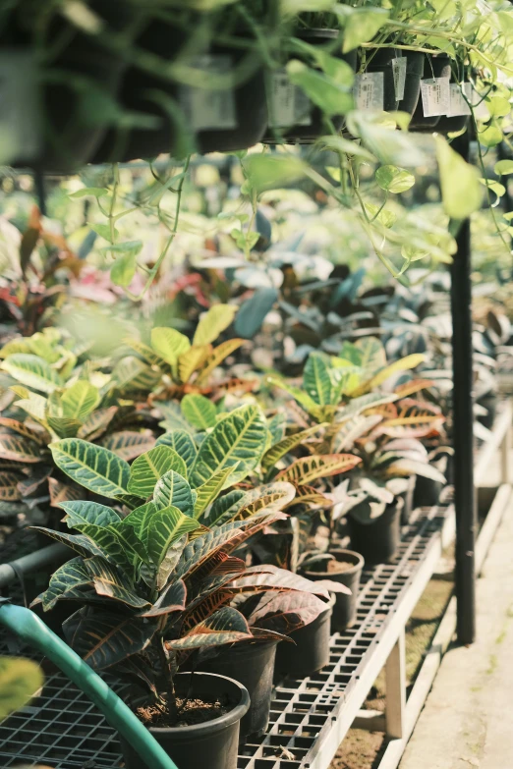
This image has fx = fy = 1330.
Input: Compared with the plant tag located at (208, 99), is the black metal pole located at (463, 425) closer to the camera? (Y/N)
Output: N
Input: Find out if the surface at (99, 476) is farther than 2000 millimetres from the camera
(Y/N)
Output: Y
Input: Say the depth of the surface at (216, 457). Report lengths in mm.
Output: 2466 millimetres
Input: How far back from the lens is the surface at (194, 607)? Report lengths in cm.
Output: 223.8 centimetres
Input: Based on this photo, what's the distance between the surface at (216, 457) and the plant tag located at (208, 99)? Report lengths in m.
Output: 1.010 metres
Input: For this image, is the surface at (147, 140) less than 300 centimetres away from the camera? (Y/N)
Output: Y
